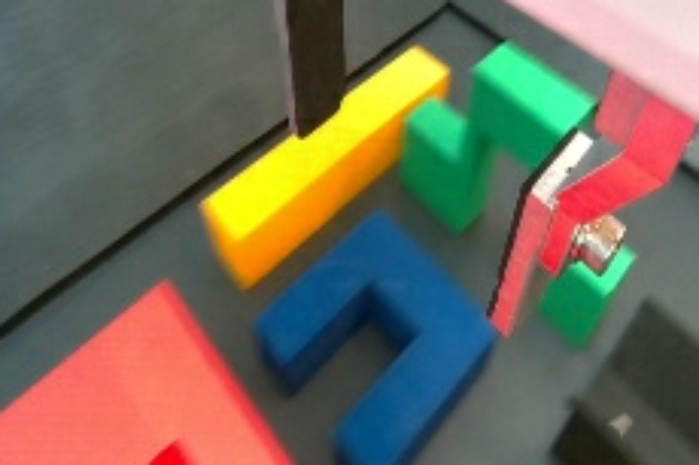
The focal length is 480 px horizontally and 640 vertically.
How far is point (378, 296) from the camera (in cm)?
28.6
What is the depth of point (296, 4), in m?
0.13
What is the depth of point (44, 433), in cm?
21.1
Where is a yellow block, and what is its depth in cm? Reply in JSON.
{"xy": [275, 205], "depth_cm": 30.2}
